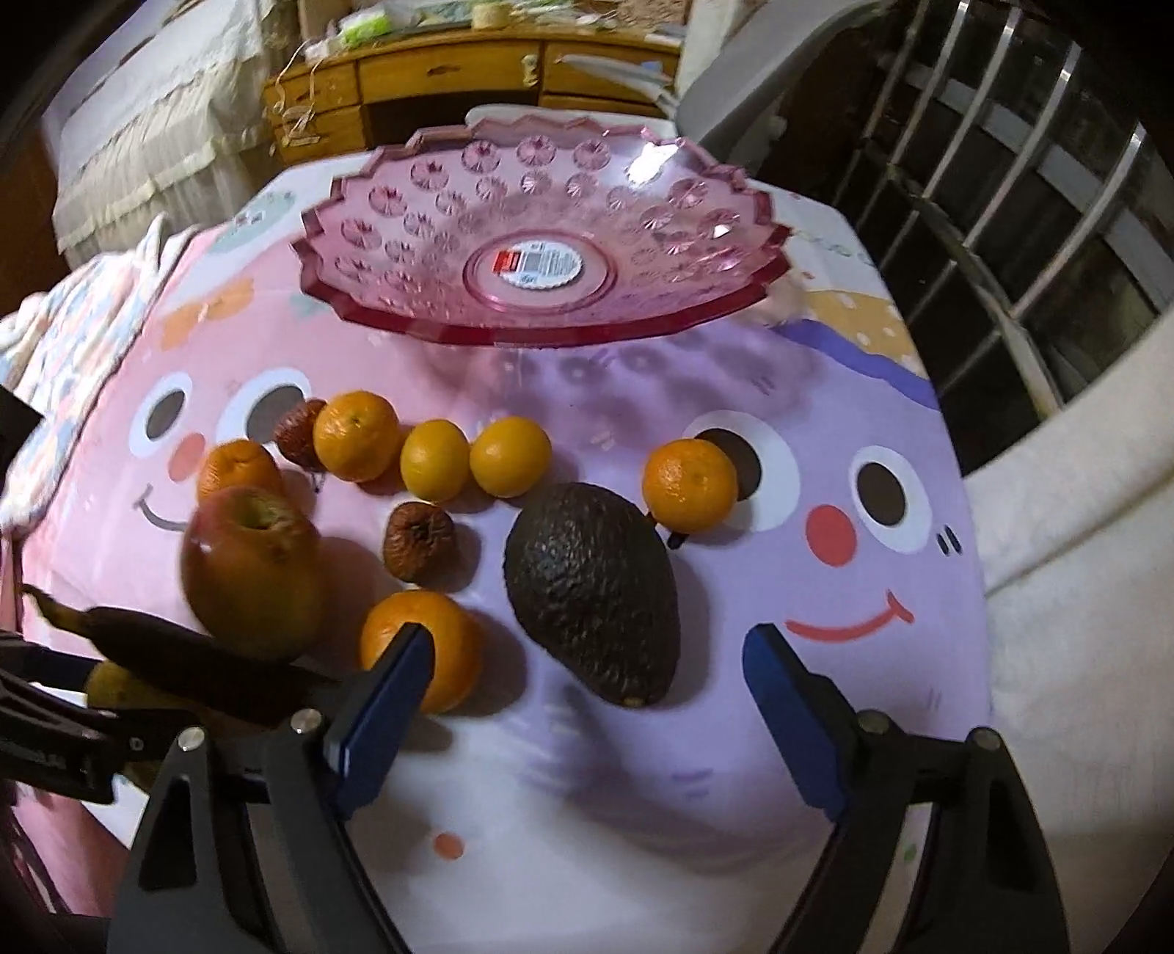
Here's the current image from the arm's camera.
Input: which one is more distant the red apple at x=250, y=564 or the pink scalloped plastic plate at x=532, y=230
Output: pink scalloped plastic plate
Input: With the gripper opened to 100 mm, will the dark avocado at x=588, y=571 fit between the fingers?
Output: Yep
